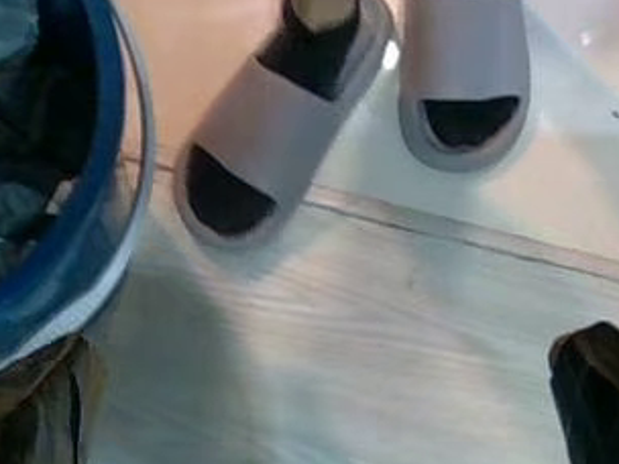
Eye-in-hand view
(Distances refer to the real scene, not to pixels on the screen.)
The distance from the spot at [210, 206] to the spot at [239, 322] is 0.104 m.
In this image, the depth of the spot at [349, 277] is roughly 0.696 m.
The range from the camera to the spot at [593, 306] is 0.704 m.
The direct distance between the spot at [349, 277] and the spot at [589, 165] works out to 0.228 m.
